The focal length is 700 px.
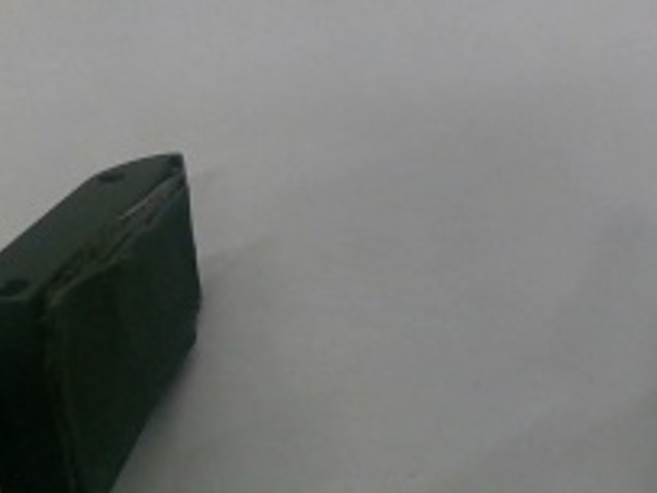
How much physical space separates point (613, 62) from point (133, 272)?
0.098m

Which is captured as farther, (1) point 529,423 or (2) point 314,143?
(2) point 314,143

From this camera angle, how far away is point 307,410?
101 mm

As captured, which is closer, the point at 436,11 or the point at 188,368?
the point at 188,368

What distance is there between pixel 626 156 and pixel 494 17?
0.041 meters

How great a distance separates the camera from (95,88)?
0.136m

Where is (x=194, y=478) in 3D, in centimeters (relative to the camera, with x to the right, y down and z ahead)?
(-1.7, 3.1, 9.8)

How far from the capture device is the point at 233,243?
0.381 ft

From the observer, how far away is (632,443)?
9.3 cm

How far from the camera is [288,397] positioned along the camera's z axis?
4.02 inches

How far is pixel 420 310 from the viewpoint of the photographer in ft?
0.350

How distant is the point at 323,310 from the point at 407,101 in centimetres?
4.4

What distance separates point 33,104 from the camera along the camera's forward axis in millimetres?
135

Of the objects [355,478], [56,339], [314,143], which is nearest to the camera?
[56,339]

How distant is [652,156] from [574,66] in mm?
25

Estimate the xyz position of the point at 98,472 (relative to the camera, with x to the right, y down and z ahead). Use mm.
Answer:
(-22, 22, 74)

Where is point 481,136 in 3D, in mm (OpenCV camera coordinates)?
(27, -20, 122)

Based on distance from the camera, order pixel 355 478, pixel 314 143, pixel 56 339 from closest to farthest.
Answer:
pixel 56 339 < pixel 355 478 < pixel 314 143

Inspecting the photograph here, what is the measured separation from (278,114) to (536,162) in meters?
0.047

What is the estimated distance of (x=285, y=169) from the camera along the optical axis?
0.402 feet

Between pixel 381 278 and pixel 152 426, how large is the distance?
39 mm

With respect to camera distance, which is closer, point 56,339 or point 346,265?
point 56,339

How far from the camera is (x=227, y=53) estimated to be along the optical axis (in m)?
0.138
